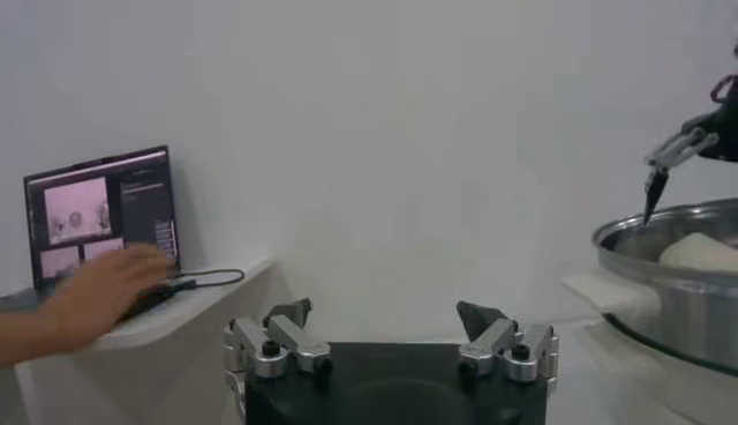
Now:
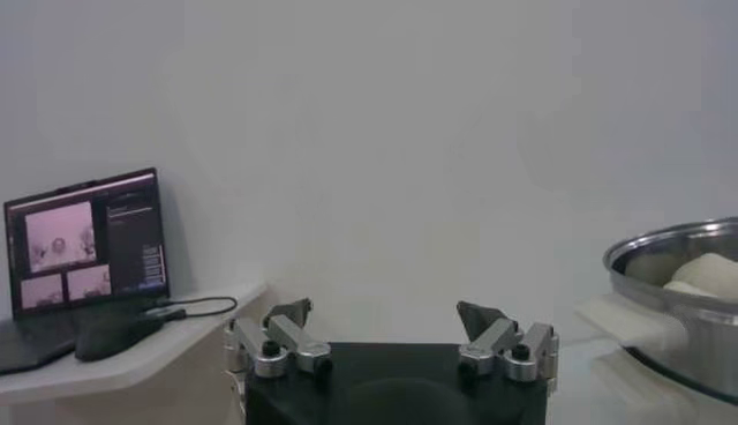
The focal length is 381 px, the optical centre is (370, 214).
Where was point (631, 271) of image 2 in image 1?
[620, 249]
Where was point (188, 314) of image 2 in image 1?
[198, 284]
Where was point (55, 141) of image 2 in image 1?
[71, 118]
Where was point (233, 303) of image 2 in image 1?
[241, 274]
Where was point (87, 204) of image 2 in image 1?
[101, 180]
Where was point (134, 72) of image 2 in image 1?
[146, 51]
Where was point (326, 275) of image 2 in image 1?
[330, 252]
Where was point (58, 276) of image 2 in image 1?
[75, 248]
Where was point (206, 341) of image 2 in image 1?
[215, 313]
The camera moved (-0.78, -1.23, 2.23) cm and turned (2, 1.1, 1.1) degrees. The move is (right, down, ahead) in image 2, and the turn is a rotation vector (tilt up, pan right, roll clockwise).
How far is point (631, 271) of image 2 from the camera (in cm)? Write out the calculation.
In image 1: (620, 249)
Lens distortion: small
With the camera's turn undone = (620, 249) rotated by (-2, -1.1, -1.1) degrees = (611, 257)
Disparity in x = 611 − 631 = -20 px
Pixels from centre = 611 − 370 = 241 px
Depth = (focal length × move right − pixels from centre × move ahead) / disparity = (381 × (-0.78) − 241 × 2.23) / (-20) = (-297.18 − 537.43) / (-20) = -834.61 / (-20) = 41.7 cm
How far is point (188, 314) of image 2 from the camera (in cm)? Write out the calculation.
In image 1: (198, 284)
Lens distortion: small
With the camera's turn undone = (198, 284) rotated by (-2, -1.1, -1.1) degrees = (189, 302)
Disparity in y = 302 − 314 = -12 px
Pixels from centre = 302 − 214 = 88 px
Depth = (focal length × move down − pixels from centre × move ahead) / disparity = (381 × (-1.23) − 88 × 2.23) / (-12) = (-468.63 − 196.24) / (-12) = -664.87 / (-12) = 55.4 cm
